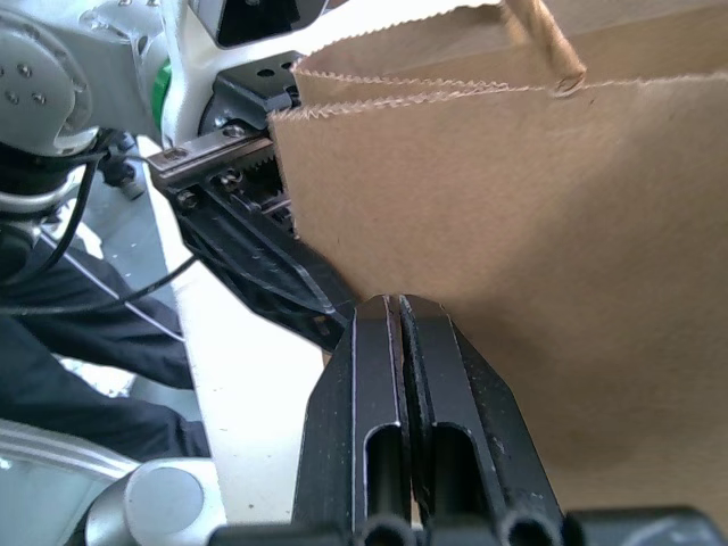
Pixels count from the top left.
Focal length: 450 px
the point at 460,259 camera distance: 84 millimetres
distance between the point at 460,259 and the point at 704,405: 50 millimetres
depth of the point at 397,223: 95 millimetres
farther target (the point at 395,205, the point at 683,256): the point at 395,205
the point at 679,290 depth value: 72 millimetres
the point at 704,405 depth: 79 millimetres
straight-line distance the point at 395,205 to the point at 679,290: 52 millimetres
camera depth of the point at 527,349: 88 millimetres
